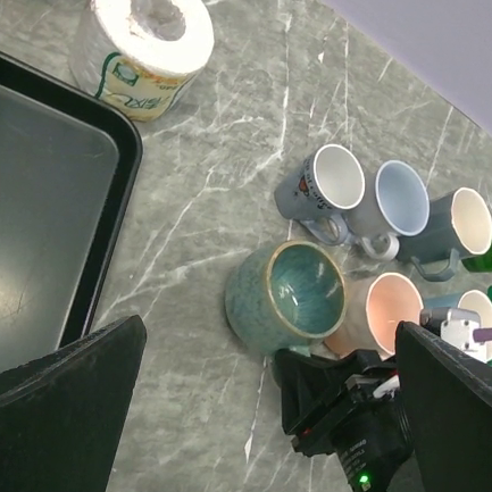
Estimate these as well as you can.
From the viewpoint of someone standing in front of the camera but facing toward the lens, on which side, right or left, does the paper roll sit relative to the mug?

right

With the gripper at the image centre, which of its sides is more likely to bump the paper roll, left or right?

left

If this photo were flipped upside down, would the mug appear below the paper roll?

no

